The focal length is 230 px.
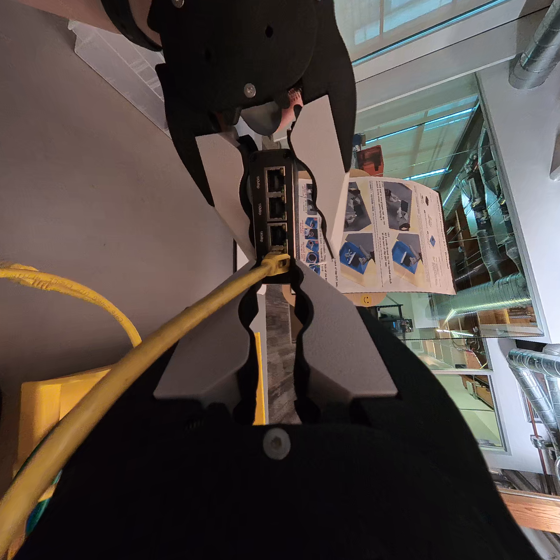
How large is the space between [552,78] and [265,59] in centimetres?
398.6

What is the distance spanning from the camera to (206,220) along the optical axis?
0.50 metres

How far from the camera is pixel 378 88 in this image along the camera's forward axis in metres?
2.86

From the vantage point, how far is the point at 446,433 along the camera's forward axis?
56 millimetres

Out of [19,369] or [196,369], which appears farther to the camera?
[19,369]

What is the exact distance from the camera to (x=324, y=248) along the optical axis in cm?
54.2

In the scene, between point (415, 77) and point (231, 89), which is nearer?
point (231, 89)

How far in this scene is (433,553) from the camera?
0.04 meters

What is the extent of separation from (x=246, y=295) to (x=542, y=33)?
3673 mm

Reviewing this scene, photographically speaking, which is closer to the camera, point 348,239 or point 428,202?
point 348,239

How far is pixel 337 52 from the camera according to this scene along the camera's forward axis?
0.364 ft

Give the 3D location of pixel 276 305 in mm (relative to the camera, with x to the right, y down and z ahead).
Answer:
(-38, 289, 2688)

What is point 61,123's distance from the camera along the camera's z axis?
0.27 meters

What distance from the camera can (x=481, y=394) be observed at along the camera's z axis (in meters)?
4.74

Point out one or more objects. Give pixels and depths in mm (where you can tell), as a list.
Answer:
- switch [272, 212]: 154 mm
- clear plastic box [121, 63]
- printed instruction sheet [394, 236]: 545 mm
- yellow cord [169, 330]

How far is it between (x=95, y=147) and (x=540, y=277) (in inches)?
124.64

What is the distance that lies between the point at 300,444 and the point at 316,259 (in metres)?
0.50

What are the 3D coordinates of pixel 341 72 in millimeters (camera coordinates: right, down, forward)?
(30, -102, 115)
